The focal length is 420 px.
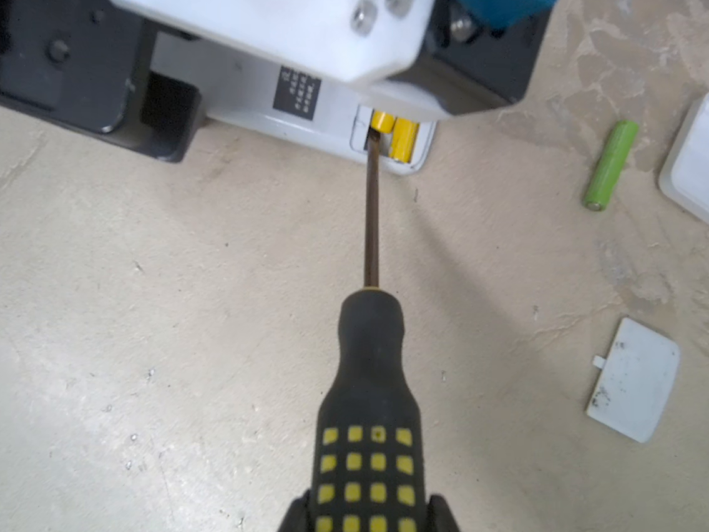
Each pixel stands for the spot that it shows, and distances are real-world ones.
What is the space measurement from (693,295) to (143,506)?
0.275 meters

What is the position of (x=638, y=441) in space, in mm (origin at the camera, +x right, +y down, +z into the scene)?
(136, 79, 195)

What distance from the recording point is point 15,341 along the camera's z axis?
0.583 ft

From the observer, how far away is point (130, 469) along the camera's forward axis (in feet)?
0.580

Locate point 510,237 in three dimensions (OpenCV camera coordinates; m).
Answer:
(0.076, -0.012, 0.203)

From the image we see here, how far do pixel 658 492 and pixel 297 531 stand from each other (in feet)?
0.698

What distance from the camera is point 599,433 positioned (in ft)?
0.650

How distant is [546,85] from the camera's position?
0.699 feet

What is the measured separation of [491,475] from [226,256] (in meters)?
0.153

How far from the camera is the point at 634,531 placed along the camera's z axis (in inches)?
7.67

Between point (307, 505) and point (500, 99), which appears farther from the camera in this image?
point (500, 99)

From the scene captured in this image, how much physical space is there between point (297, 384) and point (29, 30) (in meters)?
0.140

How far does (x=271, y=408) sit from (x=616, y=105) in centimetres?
21.9

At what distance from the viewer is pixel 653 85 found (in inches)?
8.62

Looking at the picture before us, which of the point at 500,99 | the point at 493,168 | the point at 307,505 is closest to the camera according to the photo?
the point at 307,505

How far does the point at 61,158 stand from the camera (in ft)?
0.613

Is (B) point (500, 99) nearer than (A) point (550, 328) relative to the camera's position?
Yes

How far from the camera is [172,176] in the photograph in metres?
0.190

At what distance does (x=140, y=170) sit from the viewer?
0.622 ft

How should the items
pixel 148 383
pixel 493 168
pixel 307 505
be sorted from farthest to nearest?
pixel 493 168, pixel 148 383, pixel 307 505

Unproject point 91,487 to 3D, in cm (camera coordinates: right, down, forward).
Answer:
(-10.9, 8.7, 17.5)

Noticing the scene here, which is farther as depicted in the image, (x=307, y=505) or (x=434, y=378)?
(x=434, y=378)

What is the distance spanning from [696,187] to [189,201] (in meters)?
0.248
